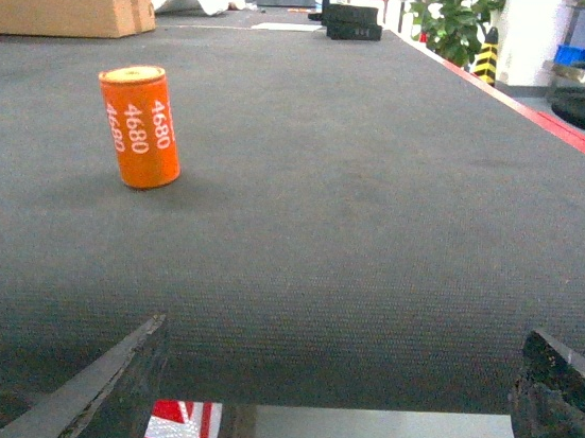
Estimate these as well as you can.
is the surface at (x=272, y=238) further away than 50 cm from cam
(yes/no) no
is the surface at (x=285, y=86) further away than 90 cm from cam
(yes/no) no
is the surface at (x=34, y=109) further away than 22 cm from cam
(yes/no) yes
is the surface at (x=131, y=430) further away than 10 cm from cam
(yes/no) no
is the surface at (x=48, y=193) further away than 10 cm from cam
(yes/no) yes
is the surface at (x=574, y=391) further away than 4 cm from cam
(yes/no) yes
